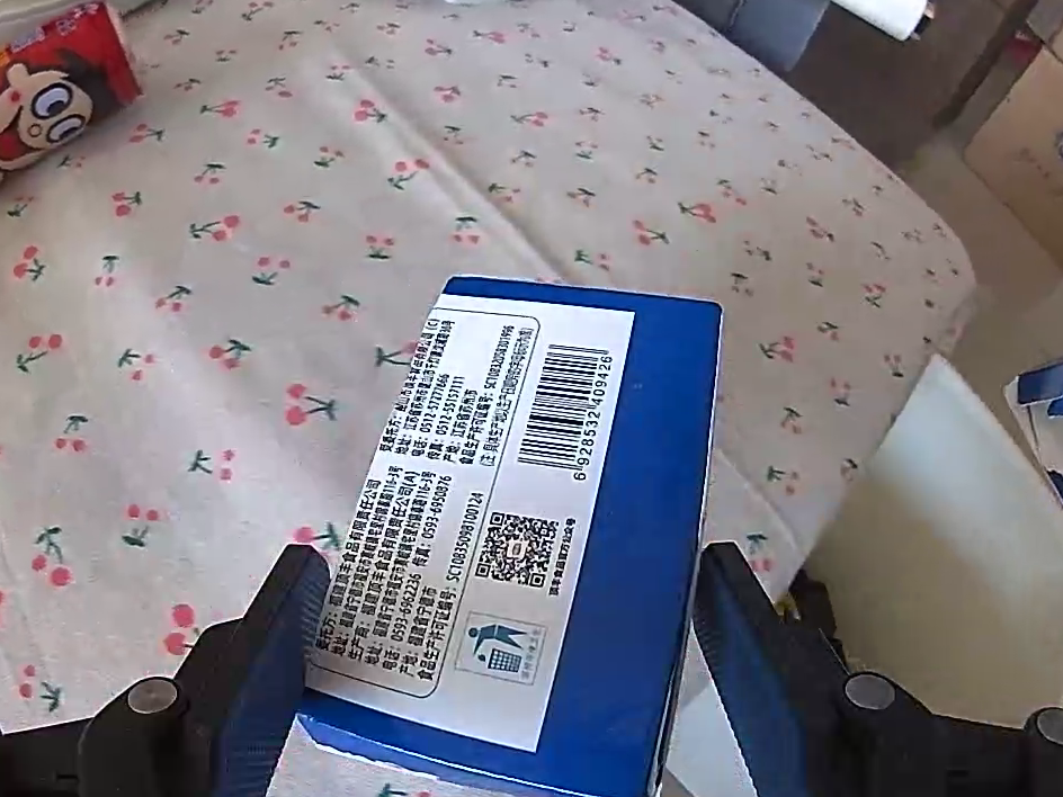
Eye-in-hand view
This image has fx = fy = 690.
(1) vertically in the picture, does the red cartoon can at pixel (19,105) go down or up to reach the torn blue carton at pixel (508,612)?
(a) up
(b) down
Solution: (b) down
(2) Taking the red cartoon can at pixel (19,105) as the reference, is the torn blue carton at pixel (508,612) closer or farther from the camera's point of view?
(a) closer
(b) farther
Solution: (a) closer
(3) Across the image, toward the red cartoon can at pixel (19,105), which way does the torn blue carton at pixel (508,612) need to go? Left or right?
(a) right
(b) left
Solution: (b) left
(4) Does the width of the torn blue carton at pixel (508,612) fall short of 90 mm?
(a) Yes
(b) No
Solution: (a) Yes
